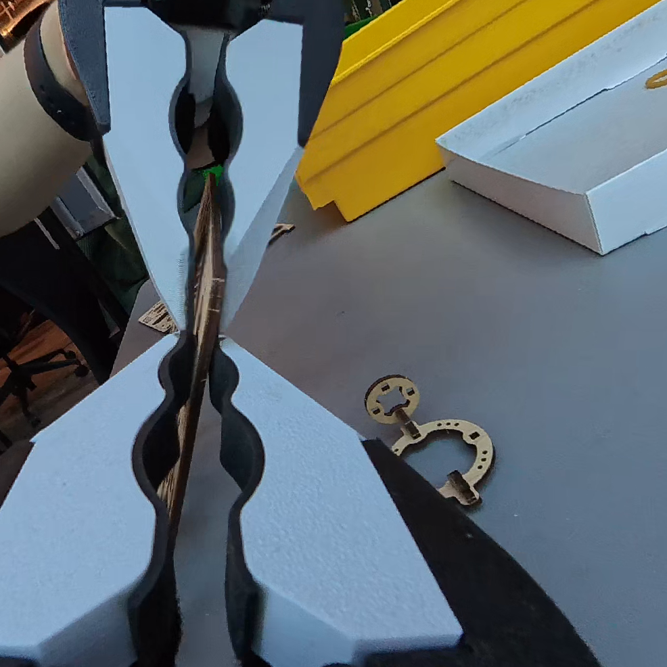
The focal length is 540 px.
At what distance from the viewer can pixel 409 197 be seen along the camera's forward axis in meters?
0.465

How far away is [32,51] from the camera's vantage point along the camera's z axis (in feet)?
0.854

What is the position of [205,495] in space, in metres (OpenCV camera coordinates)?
(-0.068, 0.084, 0.268)

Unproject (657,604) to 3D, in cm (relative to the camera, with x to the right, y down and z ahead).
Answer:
(7.9, 7.1, 15.8)

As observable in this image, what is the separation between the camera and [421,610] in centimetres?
6.9

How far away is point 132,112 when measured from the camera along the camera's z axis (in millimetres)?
163

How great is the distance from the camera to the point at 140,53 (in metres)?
0.166

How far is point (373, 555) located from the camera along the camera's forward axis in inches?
2.97

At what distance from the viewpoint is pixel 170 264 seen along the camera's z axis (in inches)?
6.35

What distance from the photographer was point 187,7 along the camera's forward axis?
0.184 metres

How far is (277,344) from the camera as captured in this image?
36.7 centimetres

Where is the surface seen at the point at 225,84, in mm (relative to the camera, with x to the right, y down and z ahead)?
(-36, -78, 176)
